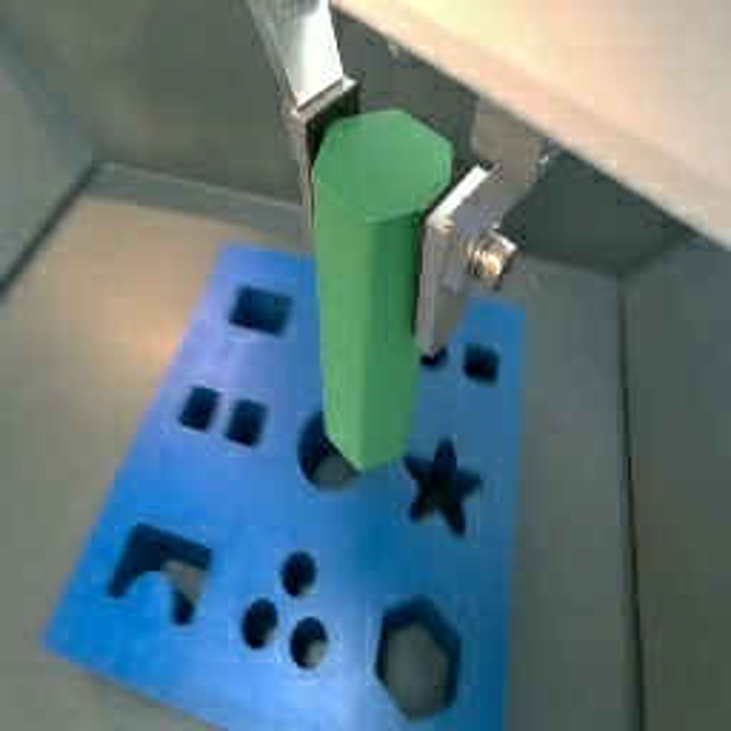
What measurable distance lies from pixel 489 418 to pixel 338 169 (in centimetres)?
18.7

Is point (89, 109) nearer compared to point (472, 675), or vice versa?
point (472, 675)

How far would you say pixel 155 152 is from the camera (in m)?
0.459

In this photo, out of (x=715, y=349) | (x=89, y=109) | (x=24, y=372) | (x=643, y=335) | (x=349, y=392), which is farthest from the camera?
(x=89, y=109)

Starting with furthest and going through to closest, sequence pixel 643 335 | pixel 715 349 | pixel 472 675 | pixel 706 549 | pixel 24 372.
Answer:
pixel 24 372 → pixel 643 335 → pixel 715 349 → pixel 706 549 → pixel 472 675

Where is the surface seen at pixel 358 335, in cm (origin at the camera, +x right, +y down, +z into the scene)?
(0.0, -0.7, 13.6)

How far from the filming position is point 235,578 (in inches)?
9.26

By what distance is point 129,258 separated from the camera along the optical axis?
1.366 feet

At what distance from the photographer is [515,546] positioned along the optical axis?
287 millimetres

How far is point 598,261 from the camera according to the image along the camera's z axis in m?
0.381

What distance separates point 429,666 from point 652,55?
25.3cm

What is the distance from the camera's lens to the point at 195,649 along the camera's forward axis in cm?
22.0

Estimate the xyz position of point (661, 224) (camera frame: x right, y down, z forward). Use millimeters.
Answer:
(237, -83, 345)

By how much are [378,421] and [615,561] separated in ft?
0.698

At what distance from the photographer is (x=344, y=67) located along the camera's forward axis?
36.2 centimetres

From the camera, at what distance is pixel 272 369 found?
0.965 feet

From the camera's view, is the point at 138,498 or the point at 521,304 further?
the point at 521,304

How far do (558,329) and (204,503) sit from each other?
0.942 feet

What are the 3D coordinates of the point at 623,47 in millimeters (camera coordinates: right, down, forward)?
(38, -34, 63)

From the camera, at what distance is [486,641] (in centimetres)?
21.9

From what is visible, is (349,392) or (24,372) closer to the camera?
(349,392)

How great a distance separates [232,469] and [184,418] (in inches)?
1.89

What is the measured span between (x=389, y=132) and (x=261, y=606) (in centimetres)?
19.0
